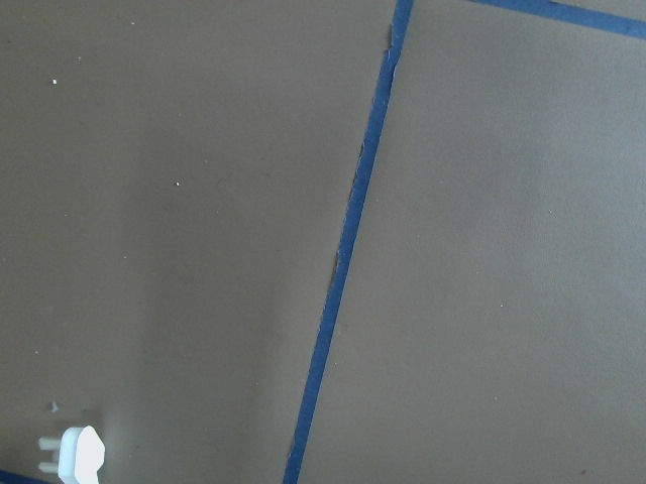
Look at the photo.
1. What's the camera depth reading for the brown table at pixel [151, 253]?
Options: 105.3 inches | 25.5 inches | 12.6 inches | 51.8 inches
12.6 inches
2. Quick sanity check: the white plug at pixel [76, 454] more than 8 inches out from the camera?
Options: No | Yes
Yes
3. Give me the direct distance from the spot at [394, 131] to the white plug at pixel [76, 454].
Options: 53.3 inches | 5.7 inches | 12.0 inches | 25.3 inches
12.0 inches
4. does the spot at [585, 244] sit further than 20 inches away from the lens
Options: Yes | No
No
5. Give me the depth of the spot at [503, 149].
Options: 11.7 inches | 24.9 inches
11.7 inches
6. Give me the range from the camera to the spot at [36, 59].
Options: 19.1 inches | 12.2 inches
12.2 inches
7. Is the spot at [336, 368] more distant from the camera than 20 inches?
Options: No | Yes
No
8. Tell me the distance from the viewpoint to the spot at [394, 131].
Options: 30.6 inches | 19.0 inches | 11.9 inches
11.9 inches
